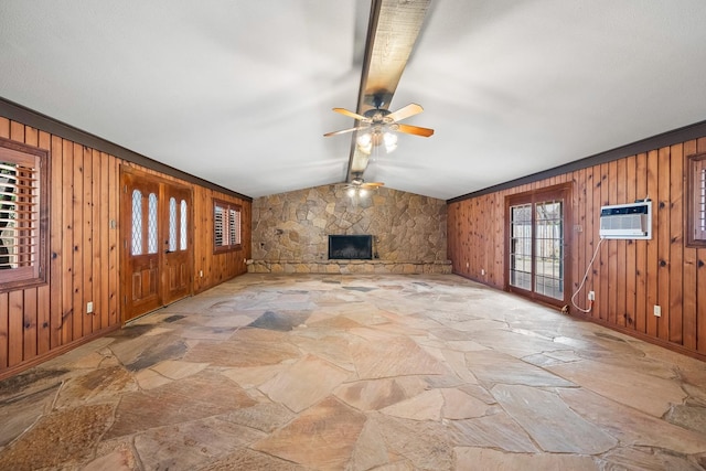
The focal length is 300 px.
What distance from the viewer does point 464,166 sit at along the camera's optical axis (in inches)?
210

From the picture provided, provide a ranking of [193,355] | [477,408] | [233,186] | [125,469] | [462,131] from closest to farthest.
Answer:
[125,469], [477,408], [193,355], [462,131], [233,186]

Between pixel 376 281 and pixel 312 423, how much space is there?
528cm

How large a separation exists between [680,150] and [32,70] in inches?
221

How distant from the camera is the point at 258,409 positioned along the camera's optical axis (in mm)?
2006

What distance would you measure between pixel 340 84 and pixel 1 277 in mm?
3345

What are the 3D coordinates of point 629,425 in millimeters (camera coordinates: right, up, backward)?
(1727, -1186, -1847)

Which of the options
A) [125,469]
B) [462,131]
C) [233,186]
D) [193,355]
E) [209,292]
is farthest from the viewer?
[233,186]

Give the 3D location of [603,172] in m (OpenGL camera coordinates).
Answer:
(3.30, 0.83, -3.89)

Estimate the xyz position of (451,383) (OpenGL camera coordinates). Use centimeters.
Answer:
(78, -117, -235)

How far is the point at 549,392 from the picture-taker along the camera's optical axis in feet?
7.29

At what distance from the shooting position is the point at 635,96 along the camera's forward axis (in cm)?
253

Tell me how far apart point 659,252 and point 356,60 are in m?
3.75

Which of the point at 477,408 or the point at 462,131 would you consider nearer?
the point at 477,408

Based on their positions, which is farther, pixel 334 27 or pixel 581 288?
pixel 581 288

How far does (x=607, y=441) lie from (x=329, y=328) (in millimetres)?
2635

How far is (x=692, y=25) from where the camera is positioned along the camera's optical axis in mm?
1768

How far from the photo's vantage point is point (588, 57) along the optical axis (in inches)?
84.6

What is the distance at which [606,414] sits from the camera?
6.42 feet

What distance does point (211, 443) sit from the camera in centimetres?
167

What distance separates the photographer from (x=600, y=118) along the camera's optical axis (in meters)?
2.99

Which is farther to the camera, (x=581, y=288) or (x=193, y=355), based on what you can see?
(x=581, y=288)

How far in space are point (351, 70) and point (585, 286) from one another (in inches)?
165
